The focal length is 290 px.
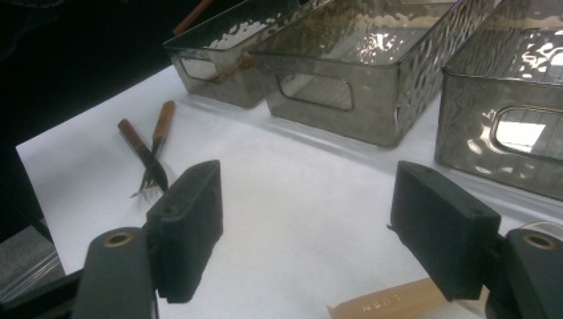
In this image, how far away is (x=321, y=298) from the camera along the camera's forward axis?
16.9cm

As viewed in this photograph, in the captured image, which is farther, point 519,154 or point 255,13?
point 255,13

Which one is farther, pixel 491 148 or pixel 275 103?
pixel 275 103

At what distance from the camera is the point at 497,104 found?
6.43 inches

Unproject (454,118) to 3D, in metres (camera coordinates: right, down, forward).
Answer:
(0.113, -0.026, 0.187)

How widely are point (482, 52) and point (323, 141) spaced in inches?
5.67

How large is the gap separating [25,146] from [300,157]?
17.26 inches

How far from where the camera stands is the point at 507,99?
15.8cm

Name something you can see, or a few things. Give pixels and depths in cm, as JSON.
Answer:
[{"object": "light wooden handle", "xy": [391, 303], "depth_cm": 14.3}]

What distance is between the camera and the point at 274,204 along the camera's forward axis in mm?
233

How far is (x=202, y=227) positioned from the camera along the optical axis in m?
0.079

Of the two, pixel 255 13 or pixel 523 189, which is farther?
pixel 255 13

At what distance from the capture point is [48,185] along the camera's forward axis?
0.340 metres

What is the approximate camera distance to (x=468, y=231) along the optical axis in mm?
66

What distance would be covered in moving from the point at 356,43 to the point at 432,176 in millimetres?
380

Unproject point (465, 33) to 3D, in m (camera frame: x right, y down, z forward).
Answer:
(0.185, -0.126, 0.287)

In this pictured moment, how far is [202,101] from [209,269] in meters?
0.264

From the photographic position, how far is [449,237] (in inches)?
2.83
